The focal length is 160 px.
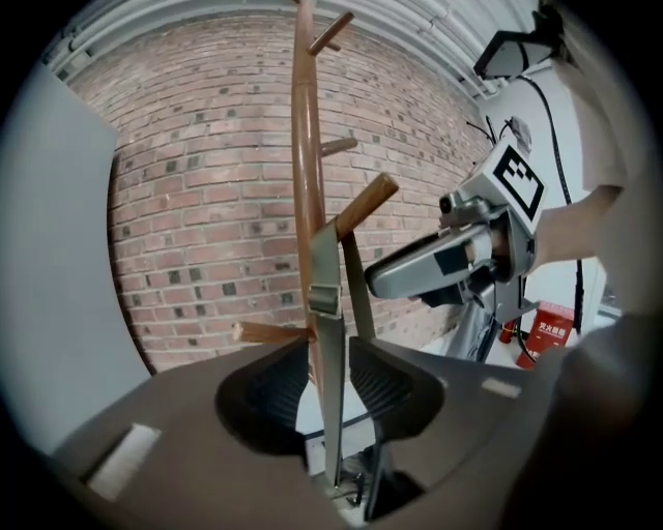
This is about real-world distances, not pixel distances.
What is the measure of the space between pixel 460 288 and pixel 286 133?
23.44 inches

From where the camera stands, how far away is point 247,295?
45.0 cm

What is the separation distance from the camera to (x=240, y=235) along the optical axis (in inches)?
16.54

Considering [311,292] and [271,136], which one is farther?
[271,136]

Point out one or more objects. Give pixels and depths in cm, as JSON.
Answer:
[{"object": "strap", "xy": [327, 311], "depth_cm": 13.2}]

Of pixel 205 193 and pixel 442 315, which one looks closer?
pixel 205 193

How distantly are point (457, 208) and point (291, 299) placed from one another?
488mm

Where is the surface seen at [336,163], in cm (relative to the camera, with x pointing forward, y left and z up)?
(47.9, -2.0, 34.5)

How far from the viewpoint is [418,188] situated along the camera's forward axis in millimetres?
618

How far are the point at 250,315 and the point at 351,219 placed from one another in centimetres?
48.2

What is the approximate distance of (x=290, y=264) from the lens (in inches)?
19.05

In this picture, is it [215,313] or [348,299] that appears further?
[348,299]

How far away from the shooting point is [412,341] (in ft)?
2.479

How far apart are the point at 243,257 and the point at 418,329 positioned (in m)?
0.894

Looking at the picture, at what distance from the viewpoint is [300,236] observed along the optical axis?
15.6 centimetres

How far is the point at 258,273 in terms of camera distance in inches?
17.88

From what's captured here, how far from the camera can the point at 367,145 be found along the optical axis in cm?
50.6

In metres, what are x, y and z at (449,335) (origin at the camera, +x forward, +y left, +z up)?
(0.857, -0.810, -0.496)
